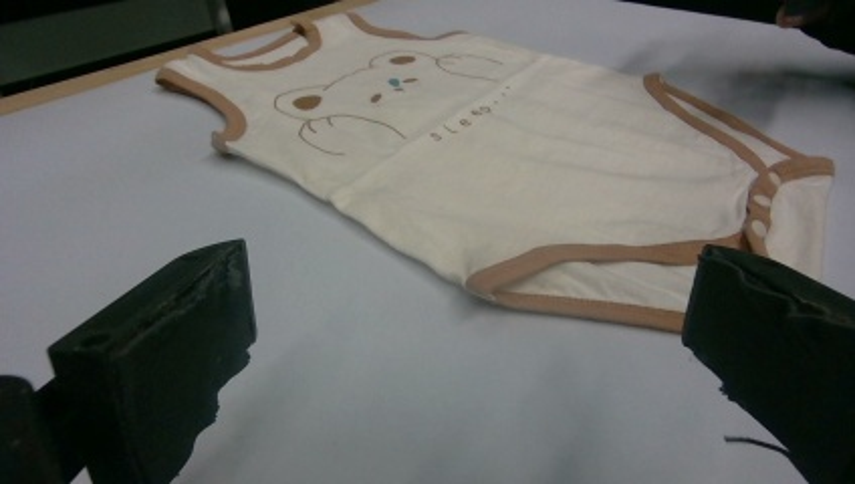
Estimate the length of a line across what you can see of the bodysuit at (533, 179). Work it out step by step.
Real size ~ 37.0 cm
Edges: (217, 110), (823, 244)
Size in pixels = sqrt((823 - 217)**2 + (244 - 110)**2) = 621 px
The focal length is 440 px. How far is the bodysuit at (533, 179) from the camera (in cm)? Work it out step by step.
Depth = focal length * real size / size in pixels = 440 * 37.0 / 621 = 26.2 cm
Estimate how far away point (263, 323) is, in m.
0.176
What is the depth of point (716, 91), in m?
0.345
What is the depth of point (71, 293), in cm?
18.8
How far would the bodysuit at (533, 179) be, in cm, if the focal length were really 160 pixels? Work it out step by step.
Depth = focal length * real size / size in pixels = 160 * 37.0 / 621 = 9.5 cm
